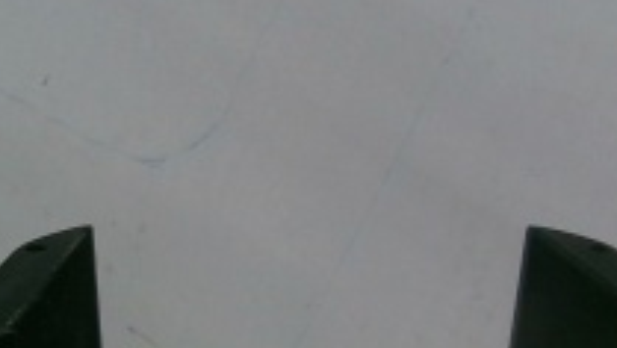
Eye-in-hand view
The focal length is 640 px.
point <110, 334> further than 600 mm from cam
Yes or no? No.
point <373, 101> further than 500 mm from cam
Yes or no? No.
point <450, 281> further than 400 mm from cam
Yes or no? No.
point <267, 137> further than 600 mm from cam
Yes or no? No.
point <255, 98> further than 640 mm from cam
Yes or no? No.
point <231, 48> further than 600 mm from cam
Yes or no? No.
